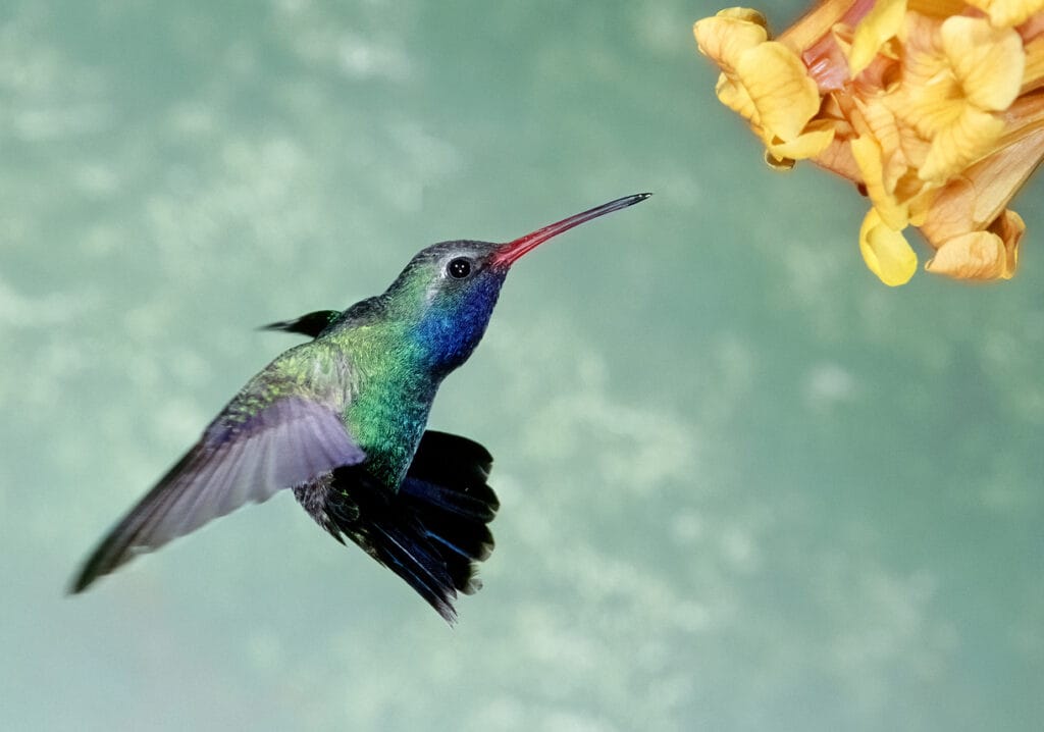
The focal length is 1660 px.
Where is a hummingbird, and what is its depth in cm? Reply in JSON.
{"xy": [358, 427], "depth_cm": 22.7}
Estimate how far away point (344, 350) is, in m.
0.230
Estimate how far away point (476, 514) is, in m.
0.242
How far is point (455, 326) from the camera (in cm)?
21.9
